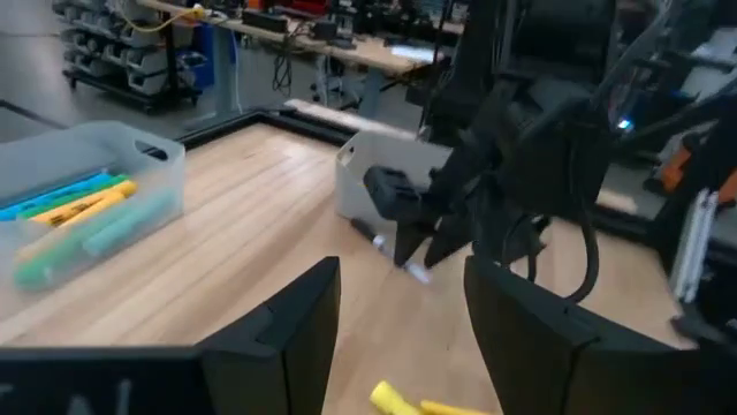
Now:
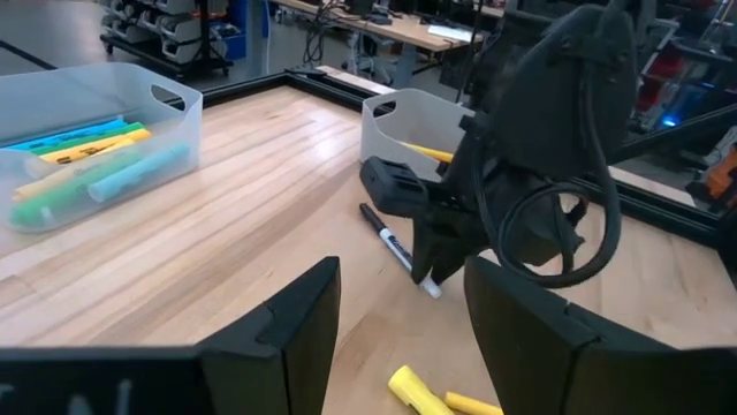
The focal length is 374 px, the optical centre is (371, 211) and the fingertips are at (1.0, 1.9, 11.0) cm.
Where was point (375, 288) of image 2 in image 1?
[353, 315]
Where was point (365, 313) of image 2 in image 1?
[347, 338]
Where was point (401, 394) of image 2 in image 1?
[381, 406]
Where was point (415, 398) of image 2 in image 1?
[393, 408]
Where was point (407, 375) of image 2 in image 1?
[385, 388]
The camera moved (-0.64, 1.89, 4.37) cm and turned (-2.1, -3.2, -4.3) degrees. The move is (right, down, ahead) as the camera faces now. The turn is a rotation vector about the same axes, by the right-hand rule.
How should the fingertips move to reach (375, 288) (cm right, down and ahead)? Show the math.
In image 1: (353, 315)
Lens distortion: small, but there's too little parallax to triangulate reliably
Depth by eye ≈ 33.1 cm
Right of the camera = (x - centre x) × depth / focal length = (375 - 371) × 33.1 / 374 = 0.4 cm
Down from the camera = (y - centre y) × depth / focal length = (288 - 211) × 33.1 / 374 = 6.8 cm
From the fingertips = (right, down, depth) - fingertips = (0.4, 6.8, 33.1) - (1.0, 1.9, 11.0) = (-0.6, 4.9, 22.1) cm
Between the fingers? no
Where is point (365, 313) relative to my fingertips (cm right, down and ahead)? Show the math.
In image 1: (347, 338)
Lens distortion: small
With the camera's turn undone = (347, 338) rotated by (2.1, 3.2, 4.3) degrees = (359, 321)
Disparity in y = 321 - 313 = 8 px, too small to triangulate
Depth by eye ≈ 30.6 cm
Right of the camera = (x - centre x) × depth / focal length = (365 - 371) × 30.6 / 374 = -0.5 cm
Down from the camera = (y - centre y) × depth / focal length = (313 - 211) × 30.6 / 374 = 8.3 cm
From the fingertips = (right, down, depth) - fingertips = (-0.5, 8.3, 30.6) - (1.0, 1.9, 11.0) = (-1.5, 6.4, 19.6) cm
Between the fingers? no
